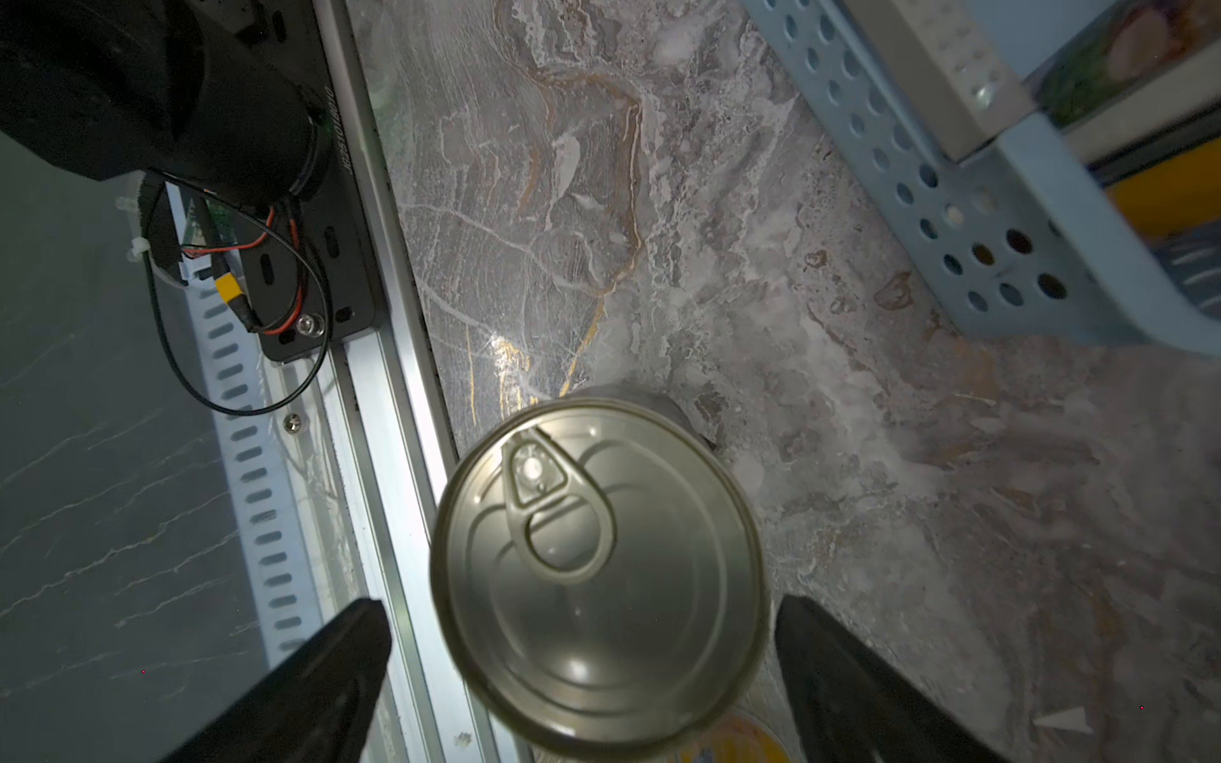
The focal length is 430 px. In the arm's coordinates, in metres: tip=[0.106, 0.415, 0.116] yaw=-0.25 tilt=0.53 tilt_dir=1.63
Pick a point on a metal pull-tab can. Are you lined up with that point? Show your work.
Metal pull-tab can: at (598, 575)
Spot straight below the gripper: (588, 619)
Gap right in the image ≈ 0.002 m
Gap up in the image ≈ 0.011 m
Image right, in the arm's axes = (cos(yaw), sin(yaw)) = (cos(-0.25), sin(-0.25)) = (0.969, -0.247)
Image up, in the arm's axes = (-sin(yaw), cos(yaw)) = (0.247, 0.969)
Move = gap right · image right + gap up · image up = 0.002 · (0.969, -0.247) + 0.011 · (0.247, 0.969) = (0.005, 0.010) m
Goal = tip + move = (0.106, 0.415) + (0.005, 0.010) = (0.111, 0.425) m
Distance to move = √(0.005² + 0.010²) = 0.011 m
Lined up (within 0.02 m)? 0.011 < 0.02, so yes
